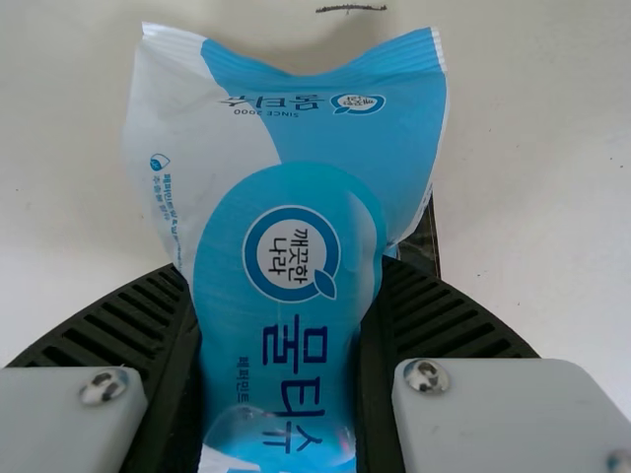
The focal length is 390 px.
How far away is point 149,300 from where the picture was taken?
0.096 meters

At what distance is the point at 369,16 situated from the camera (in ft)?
0.402

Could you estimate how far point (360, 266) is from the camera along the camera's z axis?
8.6cm

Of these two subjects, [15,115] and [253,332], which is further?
[15,115]

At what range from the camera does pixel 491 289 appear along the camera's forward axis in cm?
14.4

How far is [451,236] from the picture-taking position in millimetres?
139

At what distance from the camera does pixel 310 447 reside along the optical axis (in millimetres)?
88

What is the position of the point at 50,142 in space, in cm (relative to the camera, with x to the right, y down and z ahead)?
(-9.2, -3.0, 13.2)

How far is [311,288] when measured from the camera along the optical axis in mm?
83

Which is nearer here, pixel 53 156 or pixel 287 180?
pixel 287 180

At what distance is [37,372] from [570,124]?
0.531 feet

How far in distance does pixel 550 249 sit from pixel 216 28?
140mm

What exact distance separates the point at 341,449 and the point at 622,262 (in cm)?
12.7

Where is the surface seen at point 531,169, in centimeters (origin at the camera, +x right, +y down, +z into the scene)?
(7.6, -2.1, 13.4)

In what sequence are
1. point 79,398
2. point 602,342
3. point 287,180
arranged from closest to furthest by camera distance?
point 79,398 → point 287,180 → point 602,342

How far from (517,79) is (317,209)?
92mm

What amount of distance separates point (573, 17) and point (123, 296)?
0.159 meters

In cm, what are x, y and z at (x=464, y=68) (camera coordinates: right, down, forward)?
(4.9, -5.3, 12.6)

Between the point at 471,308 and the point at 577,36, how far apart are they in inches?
3.95

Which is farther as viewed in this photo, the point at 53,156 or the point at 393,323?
the point at 53,156

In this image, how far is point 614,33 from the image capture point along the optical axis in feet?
0.405

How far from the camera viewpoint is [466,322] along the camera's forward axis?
0.087m

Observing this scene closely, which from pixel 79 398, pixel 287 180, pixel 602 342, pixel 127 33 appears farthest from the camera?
pixel 602 342
